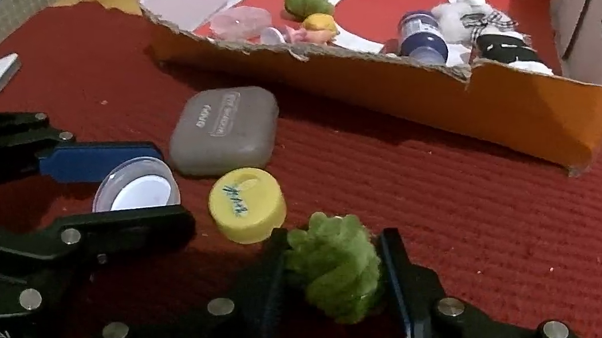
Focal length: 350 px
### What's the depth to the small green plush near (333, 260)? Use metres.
Roughly 0.099 m.

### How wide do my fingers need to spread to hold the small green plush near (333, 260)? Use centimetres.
Something like 2.6 cm.

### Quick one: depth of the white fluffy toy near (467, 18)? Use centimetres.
I'd say 21.7 cm.

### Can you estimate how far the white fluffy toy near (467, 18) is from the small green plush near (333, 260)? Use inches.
I get 7.6 in.

